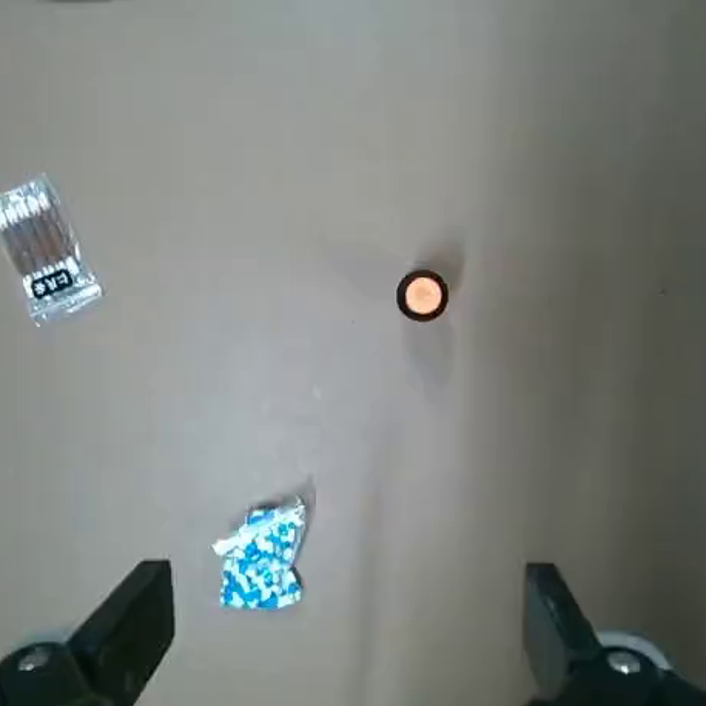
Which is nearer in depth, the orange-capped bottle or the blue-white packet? The orange-capped bottle
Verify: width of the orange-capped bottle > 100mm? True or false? False
